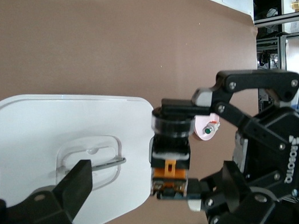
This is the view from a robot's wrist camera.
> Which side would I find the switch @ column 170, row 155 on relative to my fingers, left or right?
right
